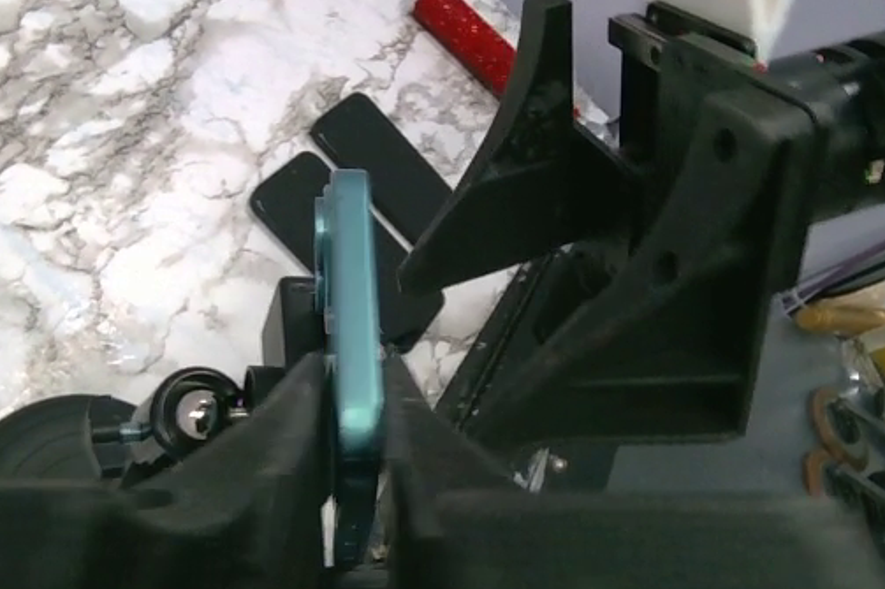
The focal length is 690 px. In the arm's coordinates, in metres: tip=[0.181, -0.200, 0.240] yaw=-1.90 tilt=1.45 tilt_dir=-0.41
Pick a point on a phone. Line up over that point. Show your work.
Phone: pixel (284, 197)
Where the gripper would land: (102, 547)
Gap right in the picture: about 0.068 m
Gap up in the picture: about 0.225 m
Picture right, in the arm's axes = (cos(yaw), sin(yaw)) = (cos(-1.90), sin(-1.90)) = (-0.323, -0.946)
Picture up, in the arm's axes = (-sin(yaw), cos(yaw)) = (0.946, -0.323)
Move = gap right * picture right + gap up * picture up = 0.068 * (-0.323, -0.946) + 0.225 * (0.946, -0.323) = (0.191, -0.137) m
New position = tip + move = (0.181, -0.200) + (0.191, -0.137) = (0.372, -0.337) m
Length of the move = sqrt(0.191^2 + (-0.137)^2) = 0.235 m
Already lined up (within 0.02 m)? 0.235 >= 0.02, so no
